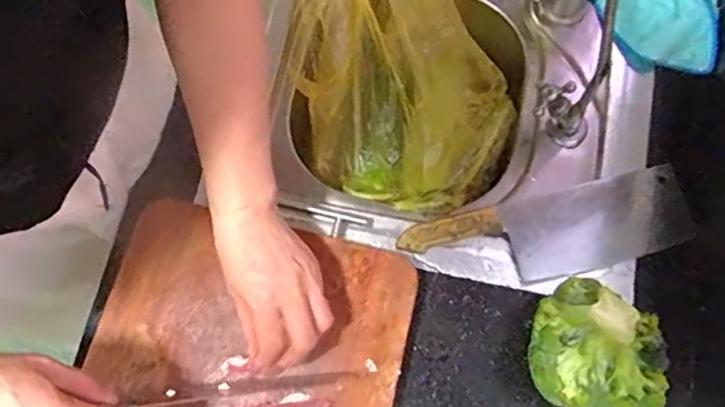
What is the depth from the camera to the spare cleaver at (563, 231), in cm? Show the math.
Edges: (399, 249), (678, 182)
Physical size parallel to the image plane ≈ 27.3 cm
Size in pixels = √((678 − 399)² + (249 − 182)²) = 287 px
Focal length ≈ 590 px
Depth = focal length × physical size ÷ size in pixels = 590 × 27.3 ÷ 287 = 56.1 cm
